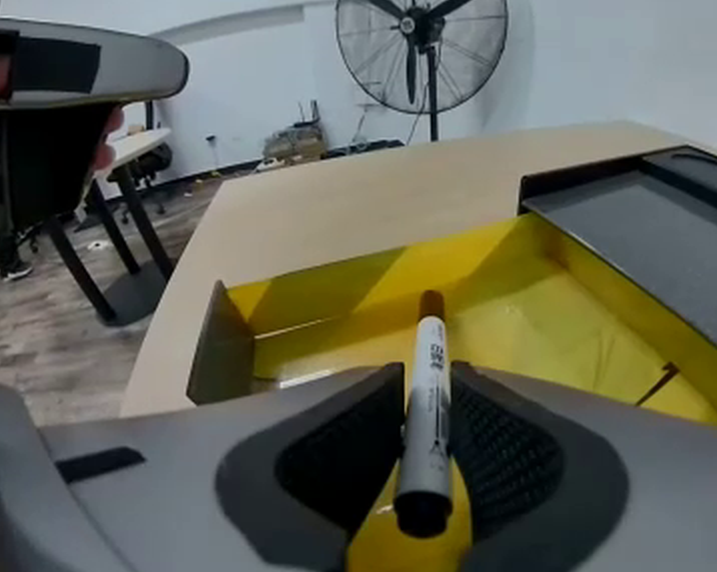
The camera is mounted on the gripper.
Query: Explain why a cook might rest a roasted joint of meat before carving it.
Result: Resting lets the juices settle back into the meat so that fewer run out when it is cut.
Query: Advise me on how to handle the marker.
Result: Grip it gently around the middle of its barrel so it doesn't slip or tilt.
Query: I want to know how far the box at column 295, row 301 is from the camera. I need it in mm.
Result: About 198 millimeters
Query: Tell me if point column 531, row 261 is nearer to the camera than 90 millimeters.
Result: No
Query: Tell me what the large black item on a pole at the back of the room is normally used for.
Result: Blowing air to cool people
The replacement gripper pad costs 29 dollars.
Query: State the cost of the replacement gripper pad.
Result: The replacement gripper pad costs 29 dollars.
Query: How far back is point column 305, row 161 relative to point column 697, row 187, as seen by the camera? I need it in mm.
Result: About 2347 millimeters
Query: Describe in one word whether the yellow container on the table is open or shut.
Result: Open
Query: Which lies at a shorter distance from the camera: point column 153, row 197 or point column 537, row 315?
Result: Point column 537, row 315
